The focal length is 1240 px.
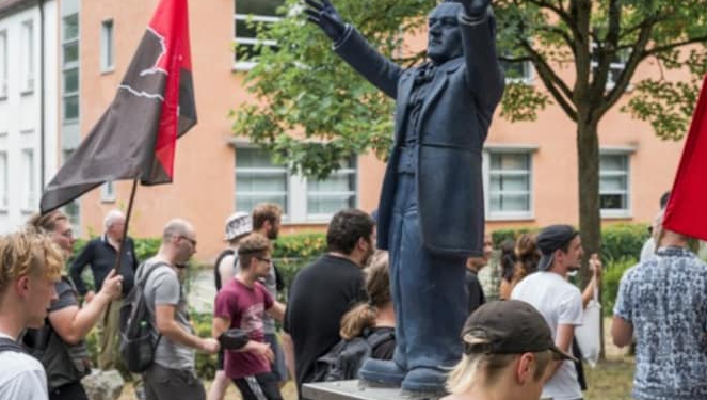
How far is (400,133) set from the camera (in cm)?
494

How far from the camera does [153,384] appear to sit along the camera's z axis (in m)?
8.11

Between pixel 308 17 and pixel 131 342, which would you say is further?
pixel 131 342

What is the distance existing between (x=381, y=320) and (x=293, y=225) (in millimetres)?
23143

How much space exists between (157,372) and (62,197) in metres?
1.88

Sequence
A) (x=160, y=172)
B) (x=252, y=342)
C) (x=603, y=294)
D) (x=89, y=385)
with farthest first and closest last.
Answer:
(x=603, y=294)
(x=89, y=385)
(x=252, y=342)
(x=160, y=172)

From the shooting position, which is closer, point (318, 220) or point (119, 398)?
point (119, 398)

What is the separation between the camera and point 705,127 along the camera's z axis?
6.31 m

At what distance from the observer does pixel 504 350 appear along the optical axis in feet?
10.5

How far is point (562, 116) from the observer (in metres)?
33.3

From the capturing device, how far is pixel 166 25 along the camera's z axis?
738cm

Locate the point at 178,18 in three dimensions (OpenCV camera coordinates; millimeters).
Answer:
(-1045, -1083, 7411)

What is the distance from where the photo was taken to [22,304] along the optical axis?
3.92 m

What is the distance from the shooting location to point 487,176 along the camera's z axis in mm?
32659

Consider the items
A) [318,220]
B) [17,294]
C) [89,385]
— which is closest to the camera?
[17,294]

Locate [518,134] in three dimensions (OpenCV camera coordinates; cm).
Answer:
(434, -171, 3265)

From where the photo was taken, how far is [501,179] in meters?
32.9

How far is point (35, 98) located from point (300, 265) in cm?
2007

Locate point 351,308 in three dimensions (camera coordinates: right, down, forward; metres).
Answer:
(-0.01, 0.59, 6.72)

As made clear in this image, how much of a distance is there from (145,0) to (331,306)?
900 inches

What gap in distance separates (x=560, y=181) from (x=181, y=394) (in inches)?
1041

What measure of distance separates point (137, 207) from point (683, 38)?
618 inches

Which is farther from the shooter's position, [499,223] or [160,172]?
[499,223]
